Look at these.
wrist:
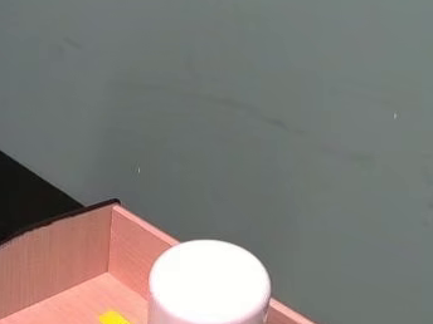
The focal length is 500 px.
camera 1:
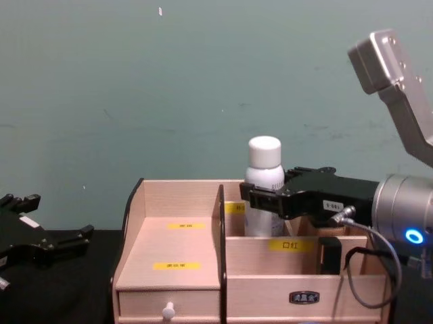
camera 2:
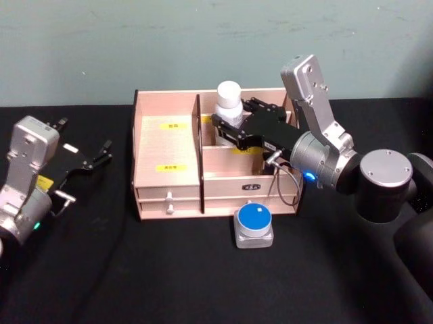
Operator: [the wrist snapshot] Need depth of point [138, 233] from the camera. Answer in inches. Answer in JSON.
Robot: {"answer_in": 12.2}
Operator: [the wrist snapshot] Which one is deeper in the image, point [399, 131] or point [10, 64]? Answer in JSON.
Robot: {"answer": "point [10, 64]"}
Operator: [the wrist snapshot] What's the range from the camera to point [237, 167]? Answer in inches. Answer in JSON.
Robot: {"answer_in": 17.4}
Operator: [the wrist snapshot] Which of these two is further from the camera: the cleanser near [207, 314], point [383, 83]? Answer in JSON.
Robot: {"answer": "point [383, 83]"}
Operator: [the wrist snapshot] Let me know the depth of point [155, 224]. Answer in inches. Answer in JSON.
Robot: {"answer_in": 20.8}
